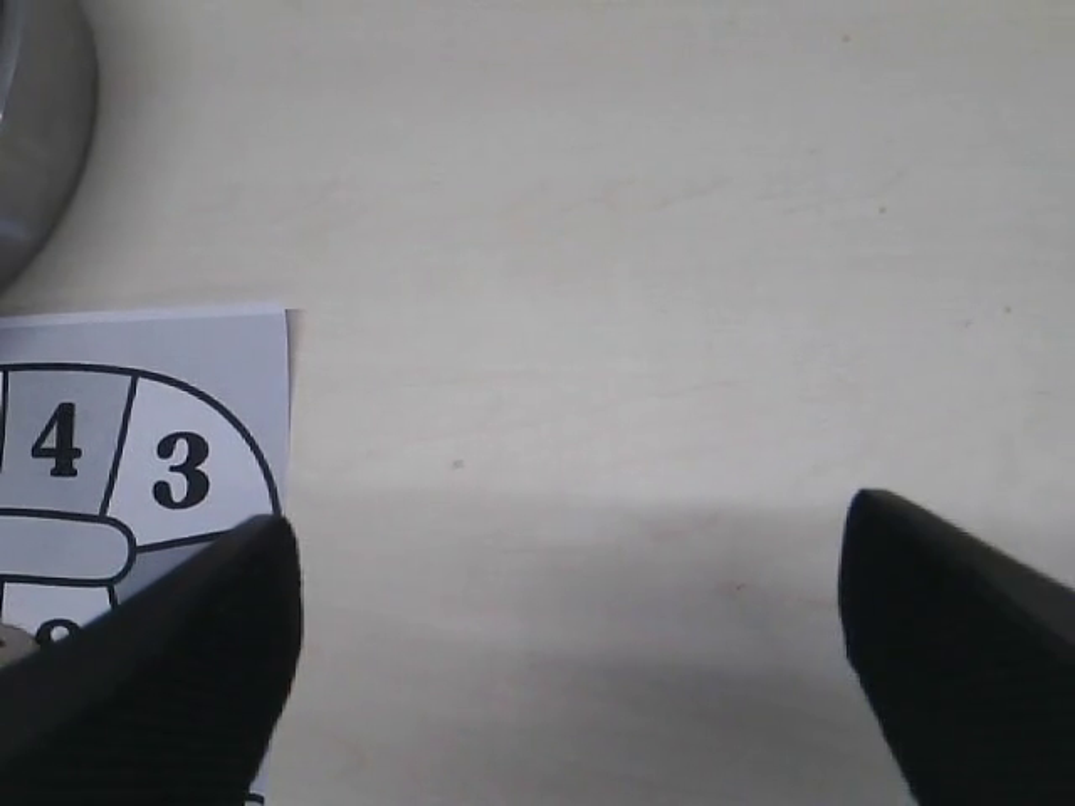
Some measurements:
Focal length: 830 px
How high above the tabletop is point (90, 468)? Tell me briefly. Its height is 0 mm.
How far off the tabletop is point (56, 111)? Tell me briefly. It's 24 mm up.
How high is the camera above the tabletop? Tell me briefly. It's 219 mm up.
